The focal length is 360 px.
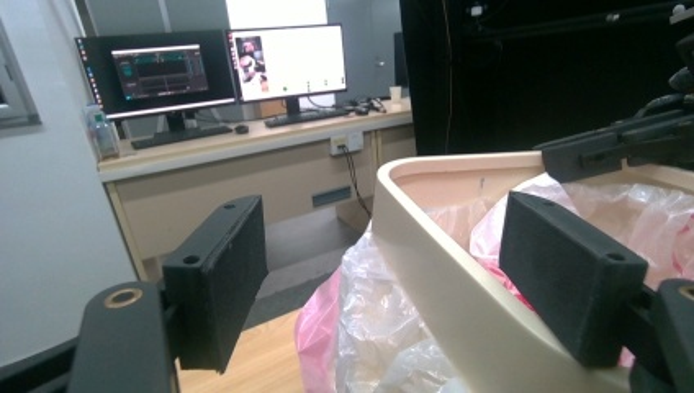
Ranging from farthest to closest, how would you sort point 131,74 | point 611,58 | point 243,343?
point 131,74
point 611,58
point 243,343

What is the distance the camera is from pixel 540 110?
1325mm

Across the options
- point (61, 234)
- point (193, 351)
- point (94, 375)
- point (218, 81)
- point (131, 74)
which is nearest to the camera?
point (94, 375)

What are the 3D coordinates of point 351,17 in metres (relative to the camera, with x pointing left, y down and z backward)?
(-0.062, -2.338, -4.625)

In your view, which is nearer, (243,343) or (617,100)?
(243,343)

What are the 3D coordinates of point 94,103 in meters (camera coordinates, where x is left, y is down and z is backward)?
(1.068, -0.389, -1.488)

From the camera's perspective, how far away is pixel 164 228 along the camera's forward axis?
141.5 cm

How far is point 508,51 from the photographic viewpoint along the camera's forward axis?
136.9cm

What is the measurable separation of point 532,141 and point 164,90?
1595 millimetres

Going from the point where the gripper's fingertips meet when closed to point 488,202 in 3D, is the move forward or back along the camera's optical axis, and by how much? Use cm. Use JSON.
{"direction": "forward", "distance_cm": 13.0}

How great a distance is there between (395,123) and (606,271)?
1725 millimetres

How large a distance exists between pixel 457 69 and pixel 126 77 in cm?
140.8

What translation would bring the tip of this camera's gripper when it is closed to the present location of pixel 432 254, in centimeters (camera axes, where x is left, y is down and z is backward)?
(-2.1, 1.5, -1.9)

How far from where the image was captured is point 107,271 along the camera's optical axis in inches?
52.49

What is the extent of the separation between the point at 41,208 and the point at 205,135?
0.657m

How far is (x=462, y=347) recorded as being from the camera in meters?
0.103

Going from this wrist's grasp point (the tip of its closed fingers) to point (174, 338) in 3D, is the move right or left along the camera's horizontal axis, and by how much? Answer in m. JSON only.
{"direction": "left", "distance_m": 0.044}

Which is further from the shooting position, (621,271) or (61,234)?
(61,234)

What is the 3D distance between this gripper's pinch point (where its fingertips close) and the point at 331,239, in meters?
1.975

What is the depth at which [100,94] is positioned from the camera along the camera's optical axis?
4.928ft

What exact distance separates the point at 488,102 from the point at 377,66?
3.766 metres

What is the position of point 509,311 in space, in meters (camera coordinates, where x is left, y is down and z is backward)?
(-0.040, 0.028, -0.086)

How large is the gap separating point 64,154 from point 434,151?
1390 mm

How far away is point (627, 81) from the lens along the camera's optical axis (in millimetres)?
1048

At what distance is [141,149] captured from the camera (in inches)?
55.90

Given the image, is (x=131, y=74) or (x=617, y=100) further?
(x=131, y=74)

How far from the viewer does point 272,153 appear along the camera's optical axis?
4.994 ft
